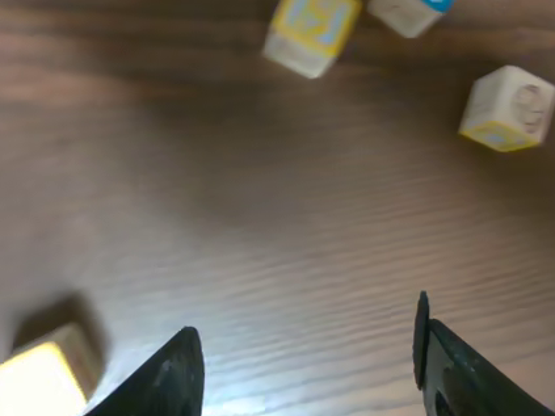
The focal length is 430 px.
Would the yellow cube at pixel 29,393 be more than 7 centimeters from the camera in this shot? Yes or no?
Yes
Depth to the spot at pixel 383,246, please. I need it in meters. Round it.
Approximately 0.22 meters.
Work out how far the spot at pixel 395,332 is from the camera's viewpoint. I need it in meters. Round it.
Approximately 0.22 meters.
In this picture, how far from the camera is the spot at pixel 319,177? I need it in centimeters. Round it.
I'd say 21 centimeters.
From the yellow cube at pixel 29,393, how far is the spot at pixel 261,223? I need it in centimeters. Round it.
My estimate is 11 centimeters.
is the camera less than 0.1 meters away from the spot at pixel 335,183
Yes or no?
No
